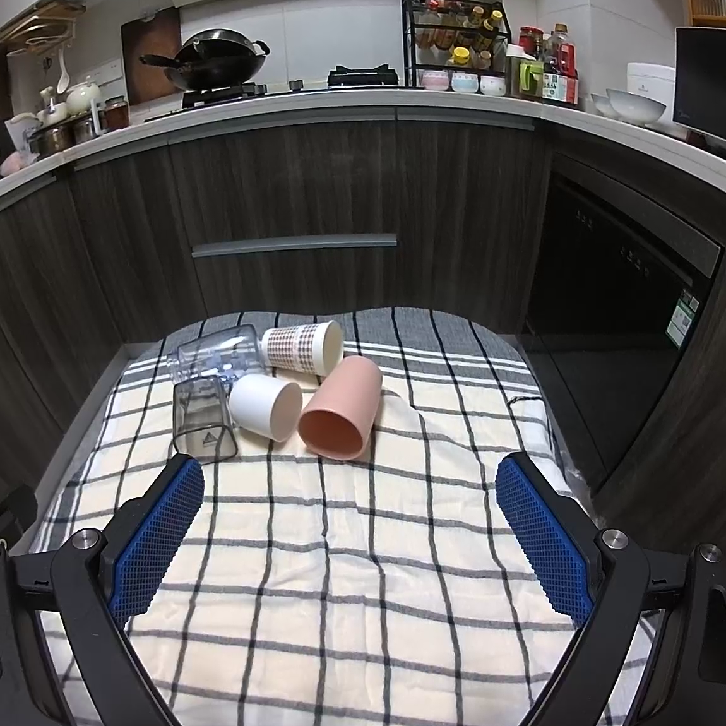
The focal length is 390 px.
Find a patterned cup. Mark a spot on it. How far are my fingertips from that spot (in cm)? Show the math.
Where the fingertips would meet: at (352, 455), depth ≈ 12.9 cm
Patterned cup: at (303, 346), depth ≈ 47.4 cm
Forward = object depth − fingertip depth = 47.4 − 12.9 = 34.5 cm
Right of the fingertips ≈ -5.7 cm
Down from the fingertips ≈ -3.9 cm
Straight-line distance = √(forward² + right² + down²) = √(34.5² + (-5.7)² + (-3.9)²) = 35.2 cm
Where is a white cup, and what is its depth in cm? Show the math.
Position in the image: (265, 409)
Edge pixels: (255, 433), (274, 377)
Size in the image = √((274 − 255)² + (433 − 377)²) = 59 px
Physical size ≈ 6.4 cm
Depth = focal length × physical size ÷ size in the image = 390 × 6.4 ÷ 59 = 42.3 cm
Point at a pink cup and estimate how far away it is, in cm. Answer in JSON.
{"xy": [341, 409], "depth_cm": 37.0}
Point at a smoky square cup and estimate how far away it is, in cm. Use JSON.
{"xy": [205, 425], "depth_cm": 37.4}
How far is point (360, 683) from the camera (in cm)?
21.9
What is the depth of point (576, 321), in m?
0.794
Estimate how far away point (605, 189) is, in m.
0.598
